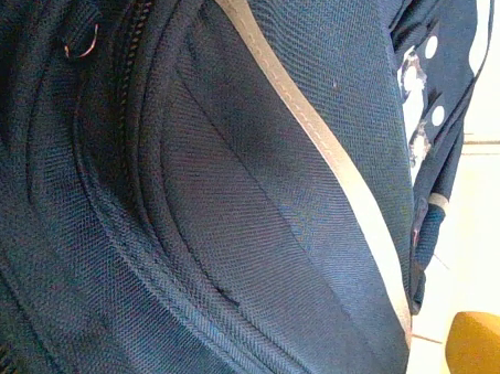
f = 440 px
- To slide the zipper at (140, 13) toward the centre of the photo, which side of it should I push, right or left?
= left
- If the arm reached for the image centre instead of the bag at (113, 66), which way would it be off from the bag at (113, 66), right or left?
= right
